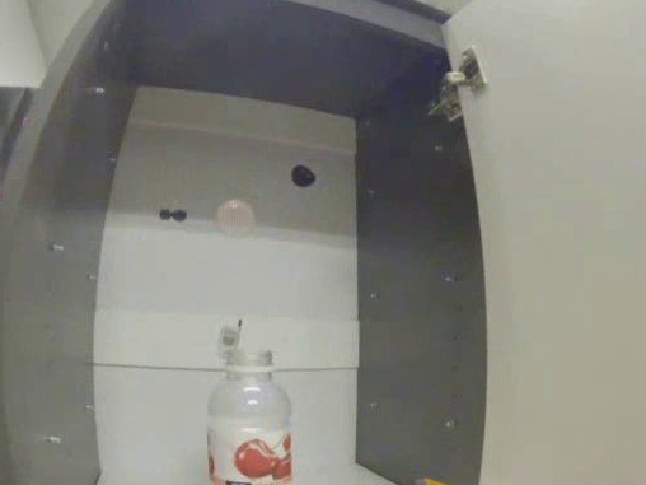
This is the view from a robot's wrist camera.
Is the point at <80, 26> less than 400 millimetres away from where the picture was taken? yes
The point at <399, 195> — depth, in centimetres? It's about 50.9 centimetres away.
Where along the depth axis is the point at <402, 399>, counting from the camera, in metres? 0.443 metres or so.
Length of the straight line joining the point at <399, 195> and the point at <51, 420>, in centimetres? About 46.8 centimetres.
